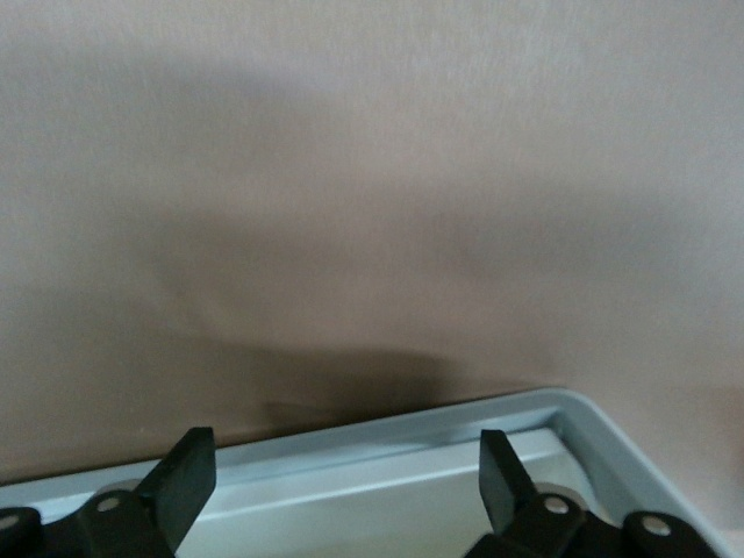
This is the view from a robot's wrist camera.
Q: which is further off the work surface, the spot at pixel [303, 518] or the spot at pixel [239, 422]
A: Of the spot at pixel [303, 518] and the spot at pixel [239, 422], the spot at pixel [303, 518] is higher.
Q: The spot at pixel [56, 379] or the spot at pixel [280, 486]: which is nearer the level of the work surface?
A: The one that's lower is the spot at pixel [56, 379].
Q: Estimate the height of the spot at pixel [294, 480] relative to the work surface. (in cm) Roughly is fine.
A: The spot at pixel [294, 480] is 2 centimeters above the work surface.
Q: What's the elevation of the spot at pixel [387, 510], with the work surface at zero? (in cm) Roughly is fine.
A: The spot at pixel [387, 510] is 3 centimeters above the work surface.
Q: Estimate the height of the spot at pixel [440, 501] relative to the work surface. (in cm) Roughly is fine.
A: Relative to the work surface, the height of the spot at pixel [440, 501] is 3 centimeters.
